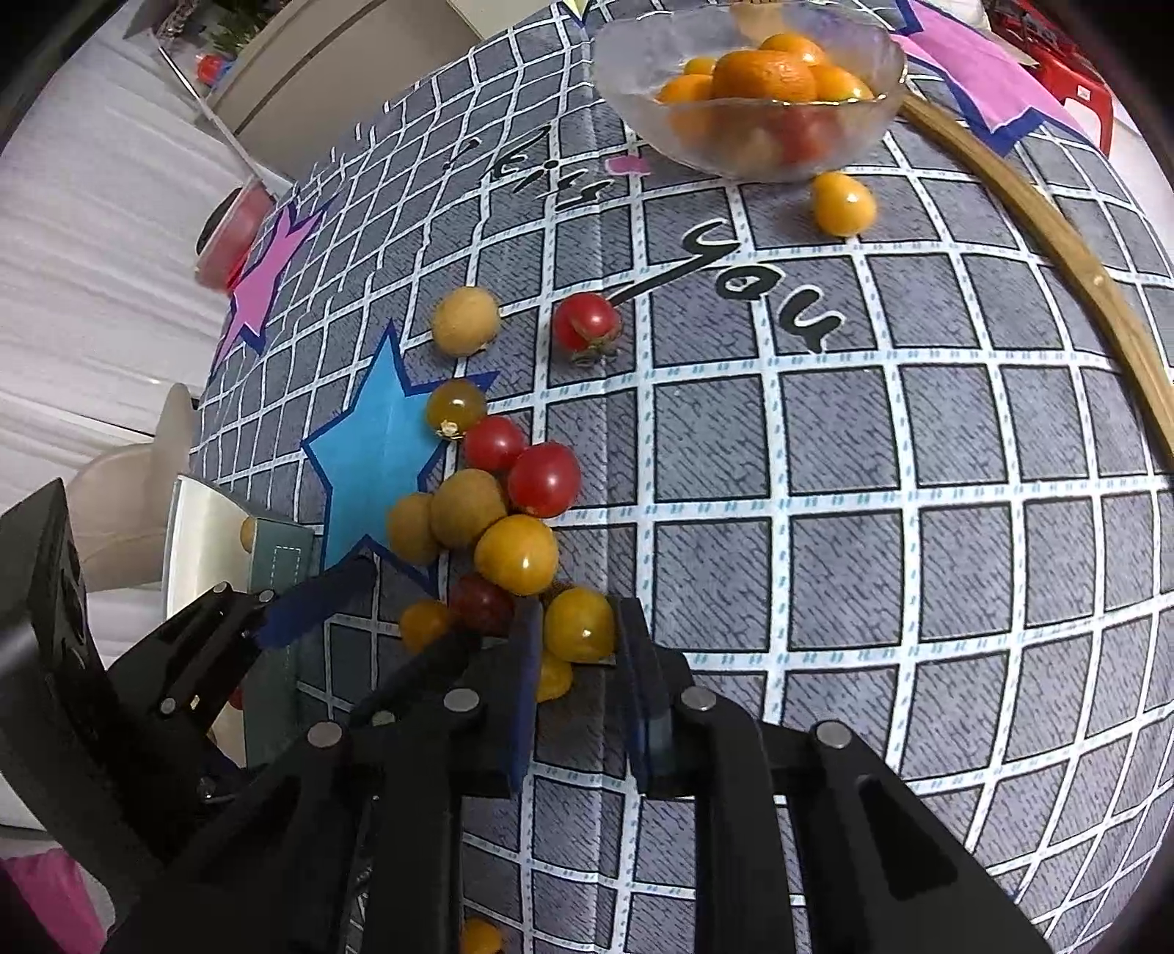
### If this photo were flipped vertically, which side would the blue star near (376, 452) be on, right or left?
Left.

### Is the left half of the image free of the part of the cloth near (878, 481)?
Yes.

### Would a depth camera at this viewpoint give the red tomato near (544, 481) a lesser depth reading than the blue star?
Yes.

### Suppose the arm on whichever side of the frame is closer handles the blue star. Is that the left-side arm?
Yes.

